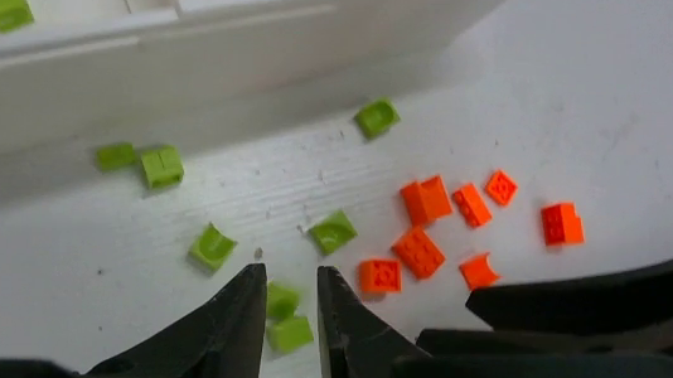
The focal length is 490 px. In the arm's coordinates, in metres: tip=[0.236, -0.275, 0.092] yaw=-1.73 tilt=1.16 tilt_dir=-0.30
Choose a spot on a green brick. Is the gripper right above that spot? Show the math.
Green brick: pixel (290, 334)
Going straight down, the gripper lands at: (245, 302)
Error right in the picture ≈ 0.018 m
Error up in the picture ≈ -0.015 m
Picture right, in the arm's axes = (cos(yaw), sin(yaw)) = (cos(-1.73), sin(-1.73)) = (-0.159, -0.987)
Picture up, in the arm's axes = (-sin(yaw), cos(yaw)) = (0.987, -0.159)
Move = error right * picture right + error up * picture up = 0.018 * (-0.159, -0.987) + (-0.015) * (0.987, -0.159) = (-0.018, -0.015) m
Goal = tip + move = (0.236, -0.275) + (-0.018, -0.015) = (0.218, -0.290) m
Length of the move = sqrt((-0.018)^2 + (-0.015)^2) = 0.023 m
Lined up (within 0.02 m)? 0.023 >= 0.02, so no
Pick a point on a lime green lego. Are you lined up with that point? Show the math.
Lime green lego: pixel (4, 1)
Going straight down, the gripper lands at: (245, 302)
Error right in the picture ≈ -0.111 m
Error up in the picture ≈ 0.120 m
Picture right, in the arm's axes = (cos(yaw), sin(yaw)) = (cos(-1.73), sin(-1.73)) = (-0.159, -0.987)
Picture up, in the arm's axes = (-sin(yaw), cos(yaw)) = (0.987, -0.159)
Move = error right * picture right + error up * picture up = -0.111 * (-0.159, -0.987) + 0.120 * (0.987, -0.159) = (0.136, 0.090) m
Goal = tip + move = (0.236, -0.275) + (0.136, 0.090) = (0.372, -0.185) m
Length of the move = sqrt(0.136^2 + 0.090^2) = 0.163 m
Lined up (within 0.02 m)? 0.163 >= 0.02, so no
